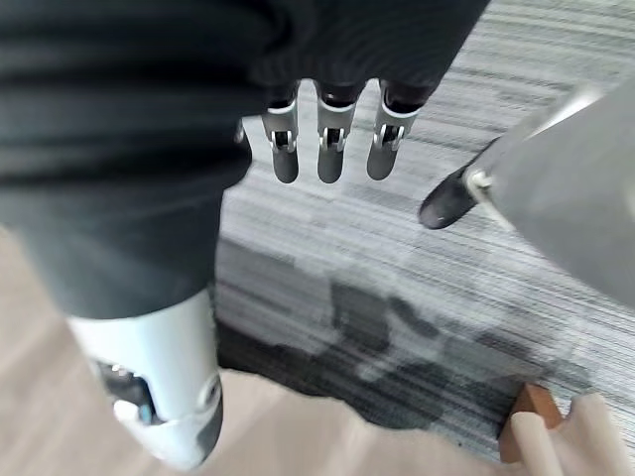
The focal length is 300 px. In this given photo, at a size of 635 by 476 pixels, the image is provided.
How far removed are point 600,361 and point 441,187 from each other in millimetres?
390

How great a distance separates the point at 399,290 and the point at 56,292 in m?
0.590

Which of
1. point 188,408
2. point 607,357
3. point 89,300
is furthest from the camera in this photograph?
point 607,357

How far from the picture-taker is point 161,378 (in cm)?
7.5

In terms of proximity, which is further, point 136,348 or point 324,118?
point 324,118

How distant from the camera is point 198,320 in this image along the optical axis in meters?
0.075

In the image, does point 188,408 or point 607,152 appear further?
point 607,152

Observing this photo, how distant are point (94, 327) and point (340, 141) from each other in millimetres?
140

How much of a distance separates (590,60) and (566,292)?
36.6 cm

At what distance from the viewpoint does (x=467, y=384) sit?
0.566m

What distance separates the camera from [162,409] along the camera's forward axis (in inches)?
3.16

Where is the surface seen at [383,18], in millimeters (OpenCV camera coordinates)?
(14, -43, 56)

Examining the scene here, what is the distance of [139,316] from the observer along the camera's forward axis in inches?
2.56

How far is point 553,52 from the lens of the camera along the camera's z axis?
0.468m

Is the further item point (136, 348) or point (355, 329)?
point (355, 329)

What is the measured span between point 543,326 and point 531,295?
58 mm

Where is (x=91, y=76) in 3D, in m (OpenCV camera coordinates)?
(-0.031, -0.024, 0.042)

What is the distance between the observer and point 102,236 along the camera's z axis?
2.10 inches

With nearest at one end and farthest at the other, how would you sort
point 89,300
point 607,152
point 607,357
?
point 89,300 < point 607,152 < point 607,357

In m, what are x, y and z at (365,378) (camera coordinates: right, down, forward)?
(0.120, 0.275, 0.641)

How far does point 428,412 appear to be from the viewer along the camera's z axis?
0.596 metres

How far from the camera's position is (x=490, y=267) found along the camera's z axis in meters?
0.537

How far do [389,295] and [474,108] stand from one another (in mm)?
369
